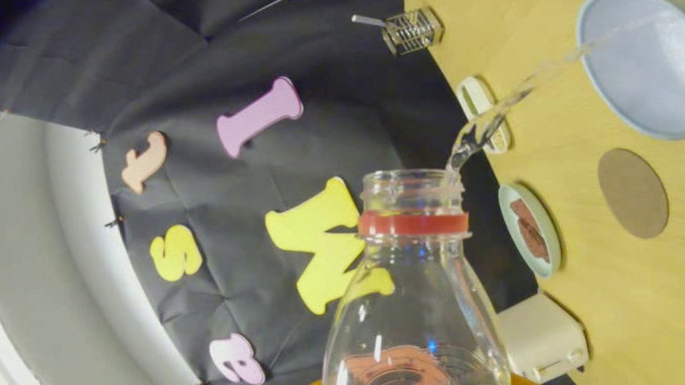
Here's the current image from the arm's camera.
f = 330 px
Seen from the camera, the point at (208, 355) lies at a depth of 1.07 m.
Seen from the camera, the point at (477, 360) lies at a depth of 0.07 m.
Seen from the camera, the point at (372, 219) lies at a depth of 0.09 m.
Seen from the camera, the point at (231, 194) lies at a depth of 0.99 m.
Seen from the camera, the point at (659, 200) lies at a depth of 0.16 m.
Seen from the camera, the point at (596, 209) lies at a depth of 0.28 m.
